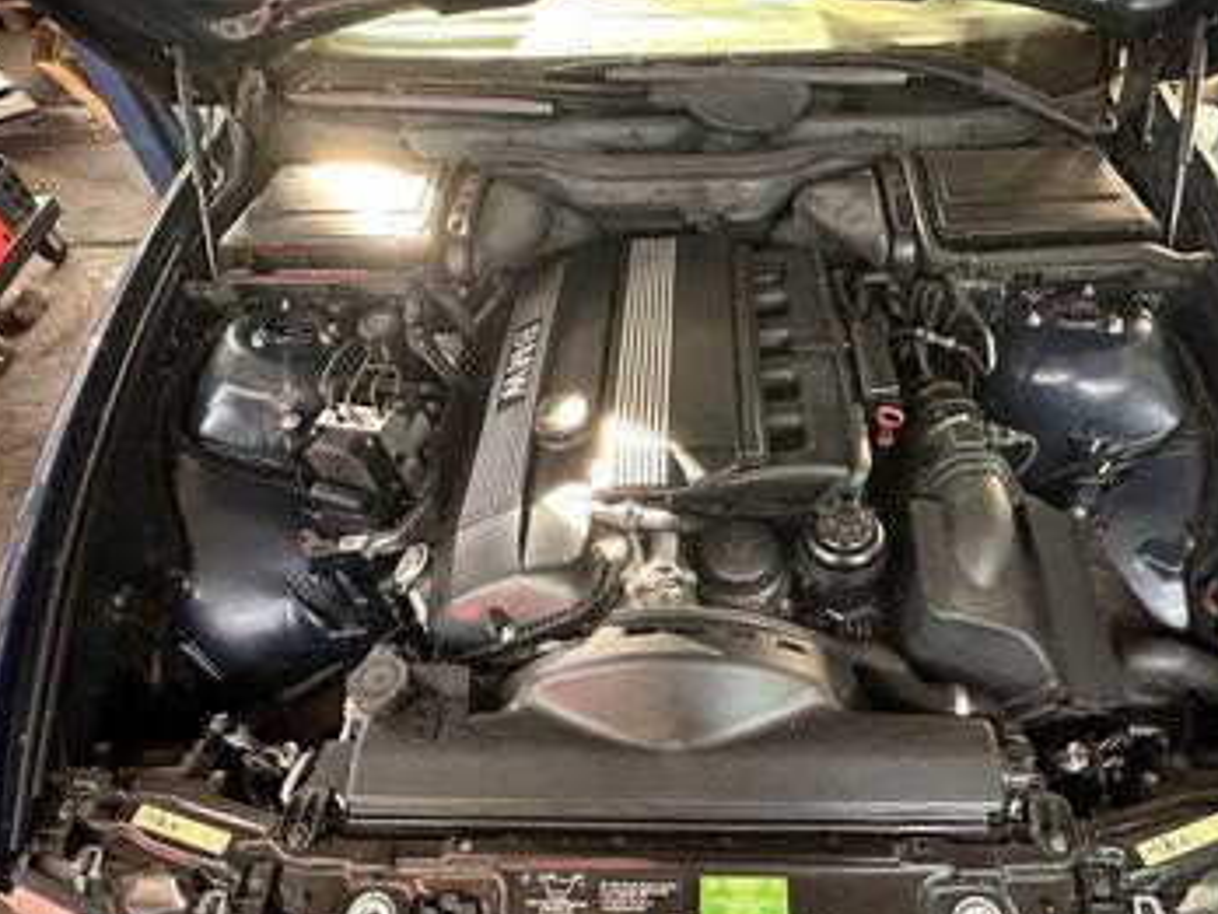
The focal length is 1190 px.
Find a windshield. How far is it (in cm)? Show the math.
Pixel: (726, 22)
Edge pixels: (313, 43), (1104, 43)
Apparent span = 1104 − 313 = 791 px
Actual span ≈ 113.5 cm
Depth = focal length × actual span / apparent span = 1190 × 113.5 / 791 = 170.8 cm
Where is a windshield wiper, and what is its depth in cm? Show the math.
Pixel: (869, 75)
Edge pixels: (547, 68), (1114, 117)
Apparent span = √((1114 − 547)² + (117 − 68)²) = 569 px
Actual span ≈ 78.4 cm
Depth = focal length × actual span / apparent span = 1190 × 78.4 / 569 = 164.0 cm
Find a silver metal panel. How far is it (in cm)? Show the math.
Pixel: (645, 369)
Edge pixels: (635, 488), (656, 239)
Apparent span = √((656 − 635)² + (488 − 239)²) = 250 px
Actual span ≈ 29.2 cm
Depth = focal length × actual span / apparent span = 1190 × 29.2 / 250 = 139.0 cm
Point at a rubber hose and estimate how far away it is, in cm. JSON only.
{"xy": [1191, 674], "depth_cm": 143.2}
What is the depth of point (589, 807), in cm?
117.3
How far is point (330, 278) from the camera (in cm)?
158.3
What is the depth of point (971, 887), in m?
1.140
